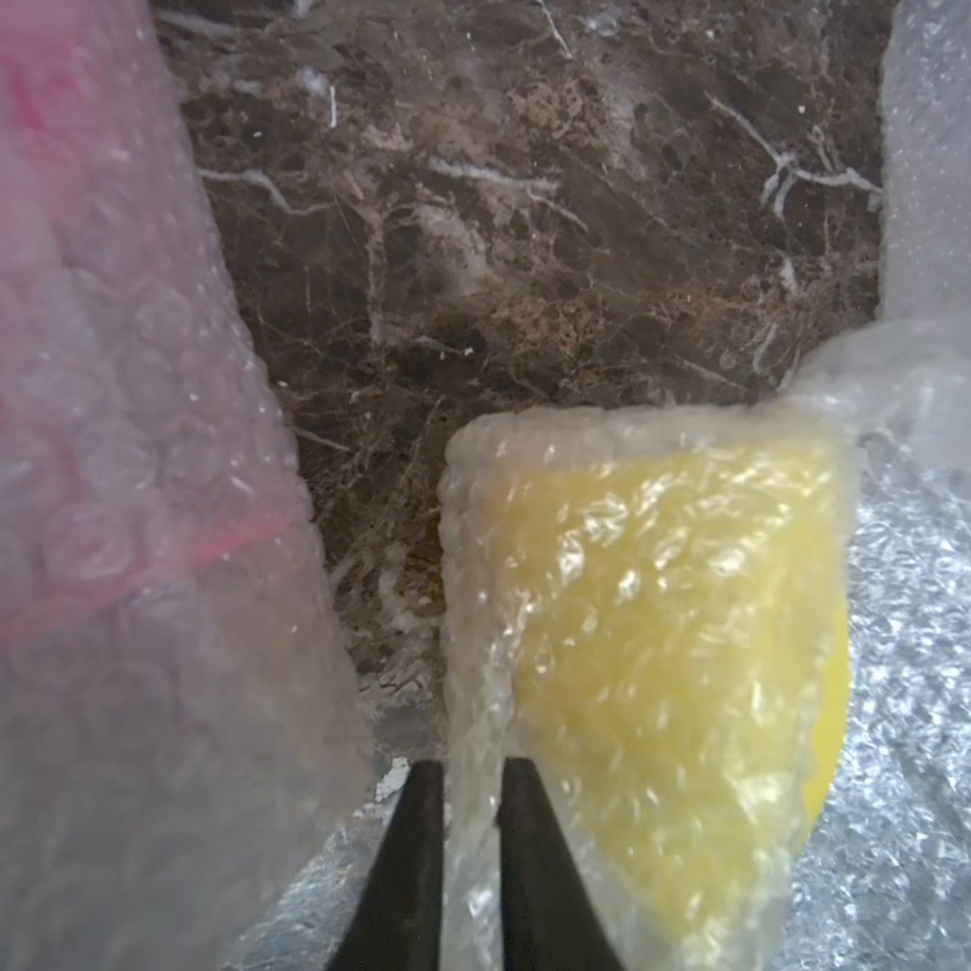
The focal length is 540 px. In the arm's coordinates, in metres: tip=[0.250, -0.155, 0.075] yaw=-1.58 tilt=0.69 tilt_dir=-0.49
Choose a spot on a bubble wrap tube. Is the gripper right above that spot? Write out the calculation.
Bubble wrap tube: pixel (32, 760)
Where the gripper would land: (388, 702)
Error right in the picture ~ -0.060 m
Error up in the picture ~ 0.016 m (as if seen from straight overhead; perspective puts the point's pixel below the landing spot)
Picture right, in the arm's axes = (cos(yaw), sin(yaw)) = (cos(-1.58), sin(-1.58)) = (-0.009, -1.000)
Picture up, in the arm's axes = (-sin(yaw), cos(yaw)) = (1.000, -0.009)
Move = error right * picture right + error up * picture up = -0.060 * (-0.009, -1.000) + 0.016 * (1.000, -0.009) = (0.017, 0.060) m
New position = tip + move = (0.250, -0.155) + (0.017, 0.060) = (0.267, -0.095) m
Distance to move = sqrt(0.017**2 + 0.060**2) = 0.062 m
Lined up (within 0.02 m)? 0.062 >= 0.02, so no
